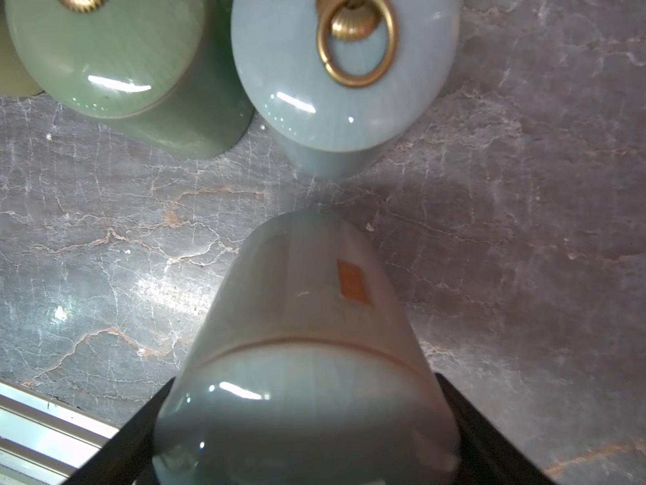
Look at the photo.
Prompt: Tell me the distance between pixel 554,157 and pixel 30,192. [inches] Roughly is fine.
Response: The Euclidean distance from pixel 554,157 to pixel 30,192 measures 14 in.

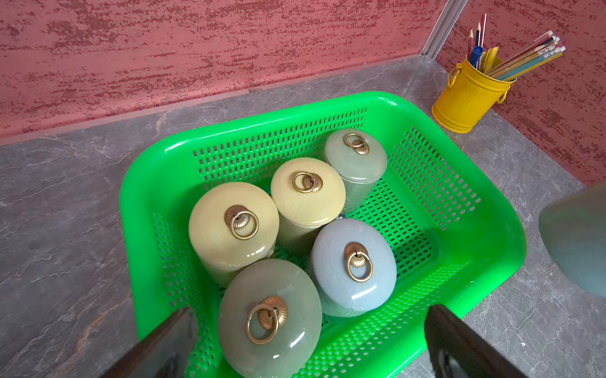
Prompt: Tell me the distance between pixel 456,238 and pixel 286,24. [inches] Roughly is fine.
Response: The Euclidean distance from pixel 456,238 to pixel 286,24 measures 17 in.

